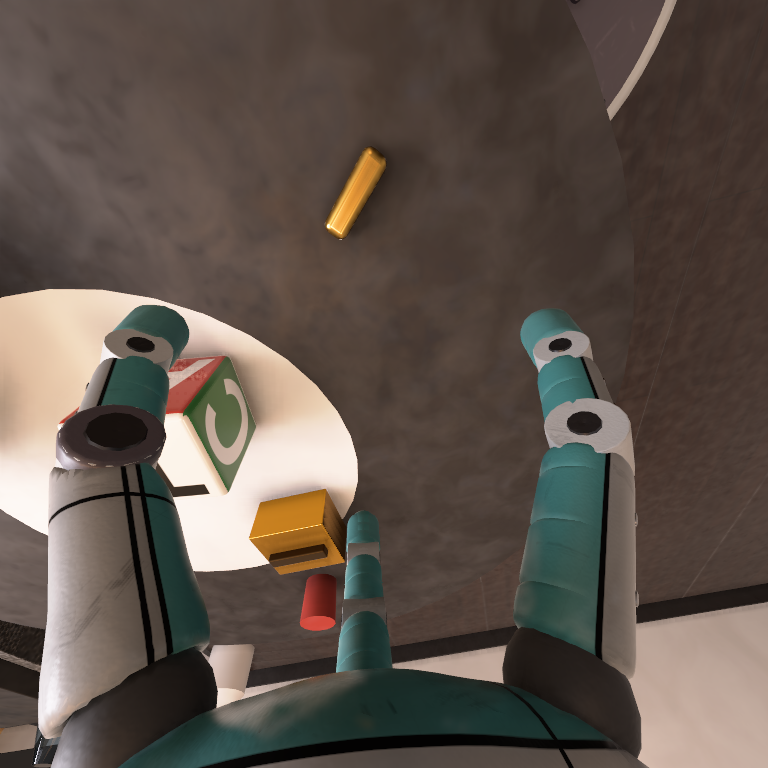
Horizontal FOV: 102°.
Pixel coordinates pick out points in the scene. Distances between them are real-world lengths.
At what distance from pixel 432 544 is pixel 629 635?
49.3 centimetres

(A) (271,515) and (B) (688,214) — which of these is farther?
(B) (688,214)

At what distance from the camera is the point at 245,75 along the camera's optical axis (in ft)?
0.608

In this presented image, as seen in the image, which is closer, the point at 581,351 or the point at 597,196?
the point at 581,351

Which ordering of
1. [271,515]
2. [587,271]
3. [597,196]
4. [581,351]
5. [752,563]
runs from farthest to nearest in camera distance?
1. [752,563]
2. [271,515]
3. [587,271]
4. [597,196]
5. [581,351]

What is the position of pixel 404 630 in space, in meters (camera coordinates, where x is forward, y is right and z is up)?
(2.047, 0.136, -1.634)

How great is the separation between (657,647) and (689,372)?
1.994 m

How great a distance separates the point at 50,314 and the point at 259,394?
0.568 feet

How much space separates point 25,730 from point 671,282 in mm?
4724

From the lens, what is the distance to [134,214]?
22.0cm

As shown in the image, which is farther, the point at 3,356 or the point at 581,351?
the point at 3,356

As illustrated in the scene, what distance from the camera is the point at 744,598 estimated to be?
197.5 centimetres

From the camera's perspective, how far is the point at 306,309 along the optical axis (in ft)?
0.871

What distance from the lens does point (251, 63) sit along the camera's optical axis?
0.183m

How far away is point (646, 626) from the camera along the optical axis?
1988 millimetres

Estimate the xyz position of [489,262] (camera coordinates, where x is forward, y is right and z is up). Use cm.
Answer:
(25.4, 8.7, 10.0)

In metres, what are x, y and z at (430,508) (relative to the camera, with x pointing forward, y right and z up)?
(0.431, 0.065, -0.174)

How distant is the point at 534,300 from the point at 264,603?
0.644 meters

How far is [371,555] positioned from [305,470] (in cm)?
26.1

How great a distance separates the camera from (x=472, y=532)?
0.471m

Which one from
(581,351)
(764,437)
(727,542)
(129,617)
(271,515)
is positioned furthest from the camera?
(727,542)

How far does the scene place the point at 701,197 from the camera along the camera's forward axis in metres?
0.739

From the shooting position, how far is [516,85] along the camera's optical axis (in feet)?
0.642
